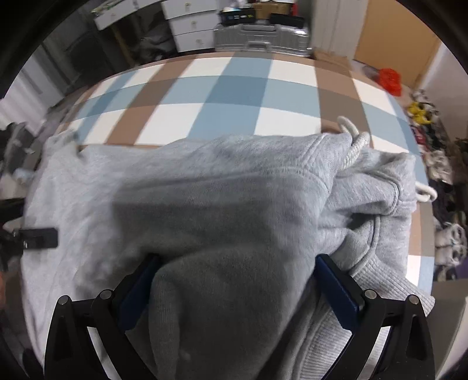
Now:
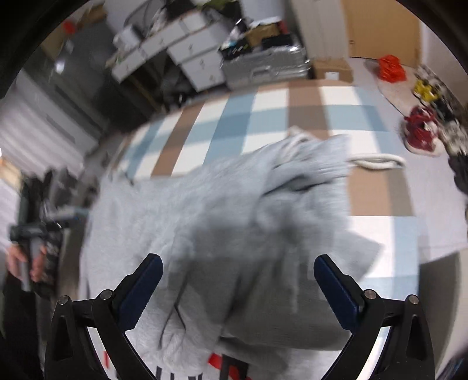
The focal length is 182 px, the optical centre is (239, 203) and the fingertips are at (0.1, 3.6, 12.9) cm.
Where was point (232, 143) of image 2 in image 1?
[239, 113]
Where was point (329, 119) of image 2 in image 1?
[367, 120]
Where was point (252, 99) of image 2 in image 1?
[267, 64]
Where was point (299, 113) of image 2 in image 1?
[332, 100]
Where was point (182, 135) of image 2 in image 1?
[160, 90]
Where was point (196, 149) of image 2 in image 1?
[178, 112]
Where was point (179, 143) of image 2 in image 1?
[154, 100]
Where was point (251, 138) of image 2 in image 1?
[268, 113]
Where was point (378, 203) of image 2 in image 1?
[415, 241]
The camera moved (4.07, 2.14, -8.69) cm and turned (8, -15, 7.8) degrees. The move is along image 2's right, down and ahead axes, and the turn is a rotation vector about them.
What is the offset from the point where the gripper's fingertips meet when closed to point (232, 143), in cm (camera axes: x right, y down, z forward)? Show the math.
Match in image 1: (239, 113)
Lens distortion: small
With the camera's turn undone = (239, 113) rotated by (-8, 15, -7.8) degrees = (276, 139)
Shift in x = 276 - 232 = 44 px
Pixels from centre = 276 - 239 = 37 px
Depth = (focal length * move right - pixels from centre * move ahead) / shift = (182 * 4.07 - 37 * (-8.69)) / 44 = (740.74 - (-321.53)) / 44 = 1062.27 / 44 = 24.1 cm
Right of the camera ~ -1.0 cm
Down from the camera ~ -8.3 cm
Offset = (right, down, depth) - fingertips = (-1.0, -8.3, 24.1) - (0.1, 3.6, 12.9) = (-1.1, -11.9, 11.2) cm
Would the fingertips close on that exact spot? no
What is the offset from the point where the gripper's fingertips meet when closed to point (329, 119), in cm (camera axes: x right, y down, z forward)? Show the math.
Match in image 1: (367, 120)
Lens distortion: too large to triangulate
Depth by eye ~ 20.4 cm
Right of the camera ~ 12.2 cm
Down from the camera ~ -11.3 cm
Offset = (right, down, depth) - fingertips = (12.2, -11.3, 20.4) - (0.1, 3.6, 12.9) = (12.1, -14.9, 7.5) cm
Would the fingertips close on that exact spot? no
